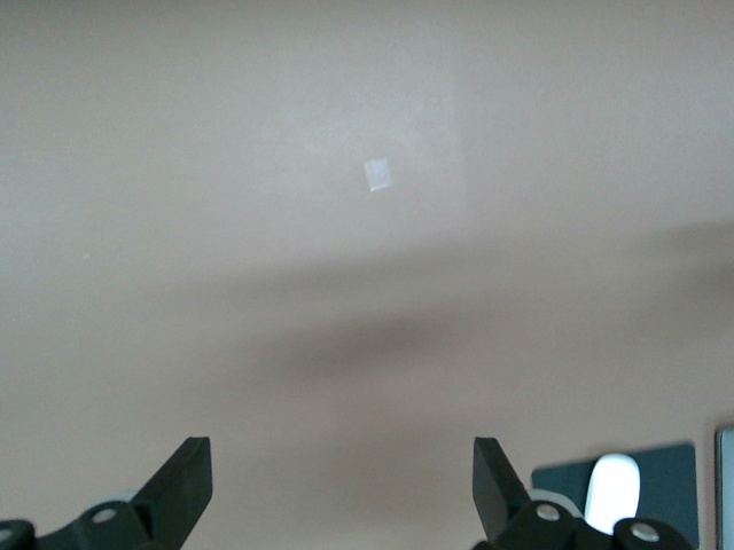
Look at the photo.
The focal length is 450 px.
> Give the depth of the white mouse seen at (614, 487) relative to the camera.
I'd say 53.6 cm.
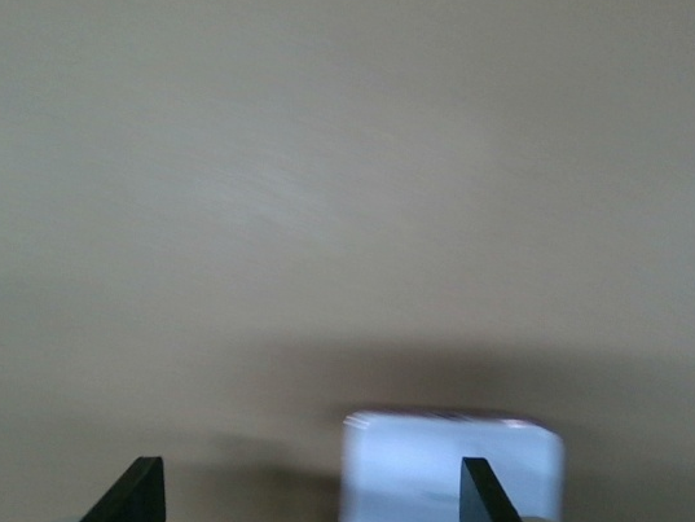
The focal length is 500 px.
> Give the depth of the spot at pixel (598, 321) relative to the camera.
I'd say 19.0 cm.
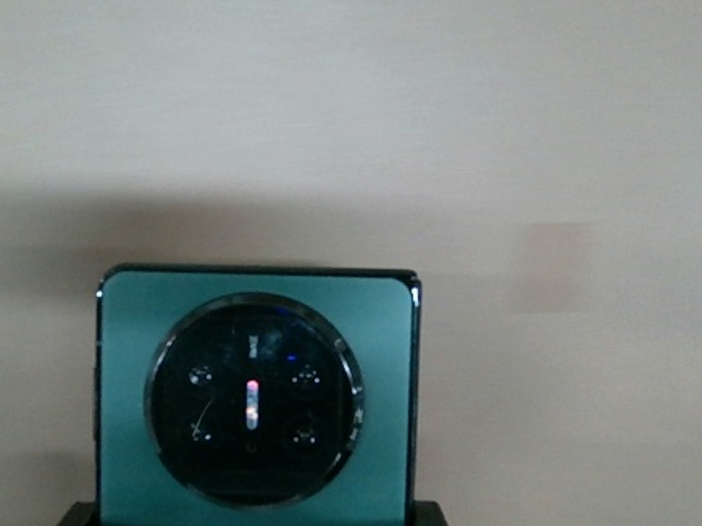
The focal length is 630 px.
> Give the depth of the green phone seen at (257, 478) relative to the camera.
I'd say 12.9 cm.
